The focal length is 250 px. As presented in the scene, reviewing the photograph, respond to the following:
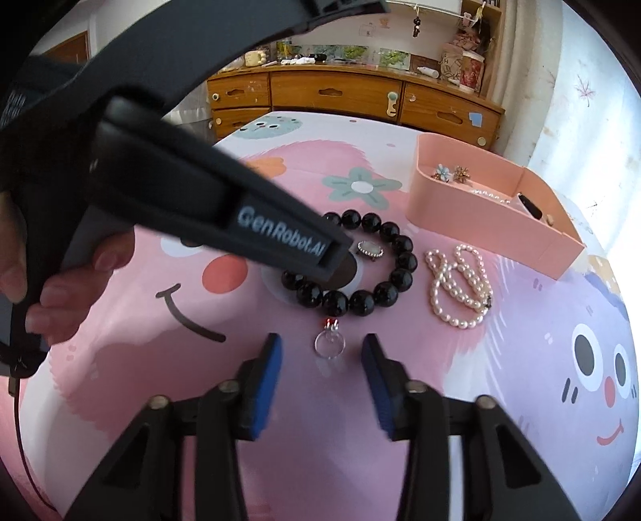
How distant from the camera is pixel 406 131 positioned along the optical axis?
340mm

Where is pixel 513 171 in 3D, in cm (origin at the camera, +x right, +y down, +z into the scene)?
(23.2, -12.6, 20.8)

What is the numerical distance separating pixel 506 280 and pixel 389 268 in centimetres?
10.4

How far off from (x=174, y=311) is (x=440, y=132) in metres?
0.87

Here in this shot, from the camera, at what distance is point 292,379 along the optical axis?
118 mm

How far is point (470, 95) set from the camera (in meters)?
0.50

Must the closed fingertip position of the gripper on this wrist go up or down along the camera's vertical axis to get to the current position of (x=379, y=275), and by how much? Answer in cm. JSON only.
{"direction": "up", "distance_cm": 3.7}

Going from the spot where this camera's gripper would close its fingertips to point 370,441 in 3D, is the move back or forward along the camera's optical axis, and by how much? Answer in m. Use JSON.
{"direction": "back", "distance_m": 0.032}

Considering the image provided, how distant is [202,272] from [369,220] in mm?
127

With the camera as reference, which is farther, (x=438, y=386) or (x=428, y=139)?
(x=428, y=139)

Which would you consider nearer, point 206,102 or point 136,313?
point 136,313

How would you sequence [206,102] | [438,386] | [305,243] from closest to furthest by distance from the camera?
[305,243]
[438,386]
[206,102]

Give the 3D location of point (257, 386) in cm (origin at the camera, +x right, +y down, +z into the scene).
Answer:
(-2.2, 3.7, 7.5)

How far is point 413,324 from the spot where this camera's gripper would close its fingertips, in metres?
0.06

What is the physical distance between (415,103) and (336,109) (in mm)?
279

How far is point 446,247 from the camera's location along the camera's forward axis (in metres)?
0.17

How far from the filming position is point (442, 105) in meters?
0.57

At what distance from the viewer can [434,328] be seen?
135mm

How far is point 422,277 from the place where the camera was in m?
0.16

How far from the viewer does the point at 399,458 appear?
9.1cm

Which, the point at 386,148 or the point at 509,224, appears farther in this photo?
the point at 386,148

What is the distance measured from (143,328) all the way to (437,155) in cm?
32.7

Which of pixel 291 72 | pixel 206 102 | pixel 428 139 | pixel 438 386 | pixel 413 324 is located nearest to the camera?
pixel 438 386

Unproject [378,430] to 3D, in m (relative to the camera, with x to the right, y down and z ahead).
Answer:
(0.028, 0.076, 0.101)

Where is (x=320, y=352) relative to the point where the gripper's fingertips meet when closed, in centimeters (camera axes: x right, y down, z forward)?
(-0.2, 0.4, -0.2)

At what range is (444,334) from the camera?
13.2 centimetres

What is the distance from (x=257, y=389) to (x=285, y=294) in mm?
81
